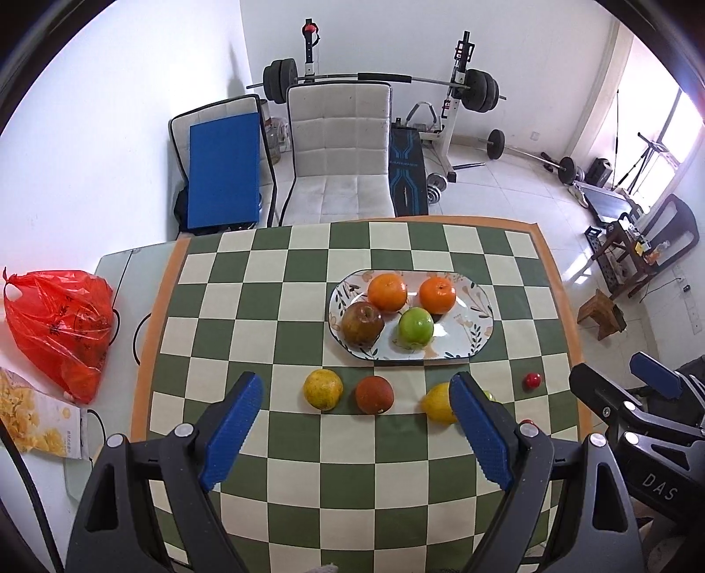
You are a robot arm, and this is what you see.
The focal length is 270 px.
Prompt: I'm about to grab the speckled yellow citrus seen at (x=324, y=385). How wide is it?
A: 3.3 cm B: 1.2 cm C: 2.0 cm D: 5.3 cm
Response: D

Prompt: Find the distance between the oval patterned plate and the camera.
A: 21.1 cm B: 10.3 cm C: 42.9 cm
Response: C

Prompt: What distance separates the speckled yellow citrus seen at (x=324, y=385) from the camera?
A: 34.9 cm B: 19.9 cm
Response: A

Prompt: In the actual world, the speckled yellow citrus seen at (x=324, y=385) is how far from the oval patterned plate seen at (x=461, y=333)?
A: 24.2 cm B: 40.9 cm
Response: A

